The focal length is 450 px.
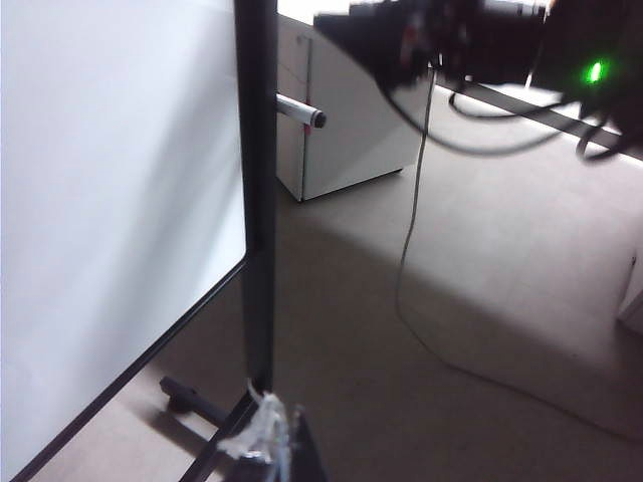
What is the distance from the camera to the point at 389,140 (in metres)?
1.67

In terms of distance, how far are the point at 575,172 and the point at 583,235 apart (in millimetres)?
428

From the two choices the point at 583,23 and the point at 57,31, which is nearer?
the point at 57,31

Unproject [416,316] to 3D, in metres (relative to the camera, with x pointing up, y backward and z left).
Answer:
(-0.222, -1.353, -0.256)

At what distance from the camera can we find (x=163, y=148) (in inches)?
13.44

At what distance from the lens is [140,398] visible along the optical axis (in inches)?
44.26

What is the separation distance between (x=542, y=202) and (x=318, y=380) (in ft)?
3.87

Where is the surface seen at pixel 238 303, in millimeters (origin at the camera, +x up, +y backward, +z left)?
(-182, -1344, 270)

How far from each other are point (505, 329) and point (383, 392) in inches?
17.18

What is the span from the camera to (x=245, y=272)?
0.57 meters

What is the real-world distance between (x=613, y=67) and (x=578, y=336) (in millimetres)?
1262

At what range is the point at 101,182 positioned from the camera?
30.3 centimetres

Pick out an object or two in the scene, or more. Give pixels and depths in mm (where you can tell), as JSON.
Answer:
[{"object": "marker pen", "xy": [298, 110], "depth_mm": 429}, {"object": "pale cabinet", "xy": [352, 121], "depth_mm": 1489}, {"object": "floor cable", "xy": [406, 249]}]

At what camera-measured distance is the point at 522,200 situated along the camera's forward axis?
5.914ft

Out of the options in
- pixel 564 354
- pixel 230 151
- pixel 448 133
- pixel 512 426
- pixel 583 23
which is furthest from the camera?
pixel 448 133

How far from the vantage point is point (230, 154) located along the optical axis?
42.4 cm

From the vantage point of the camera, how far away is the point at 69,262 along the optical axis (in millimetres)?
307

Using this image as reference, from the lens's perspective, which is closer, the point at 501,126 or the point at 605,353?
the point at 605,353
